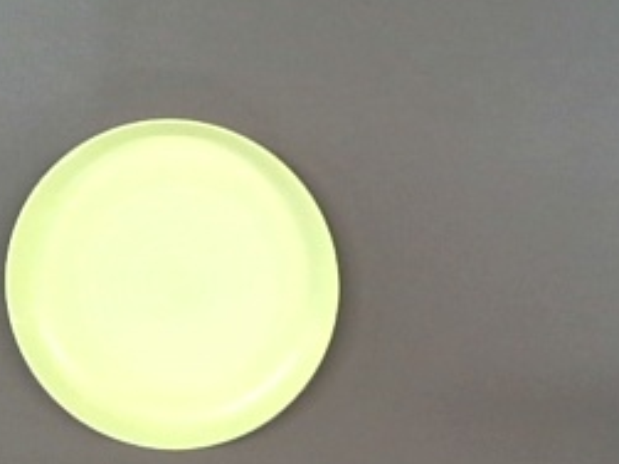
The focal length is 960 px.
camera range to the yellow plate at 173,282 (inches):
21.4
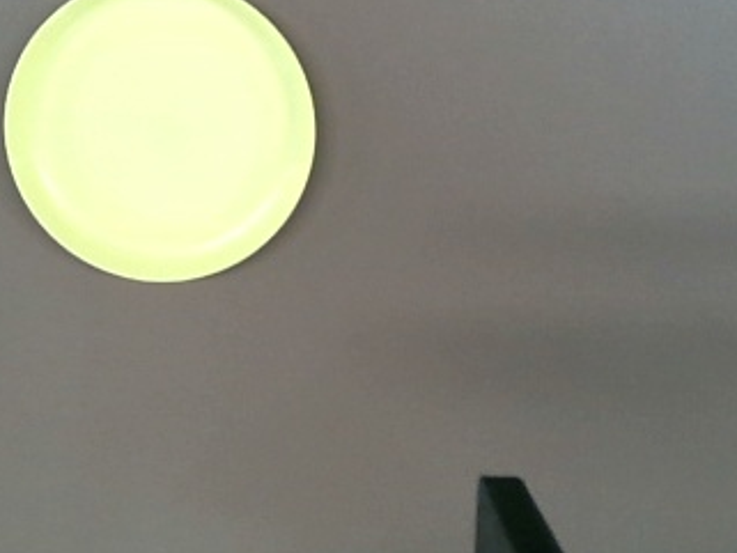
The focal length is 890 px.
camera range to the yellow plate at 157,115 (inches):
21.3
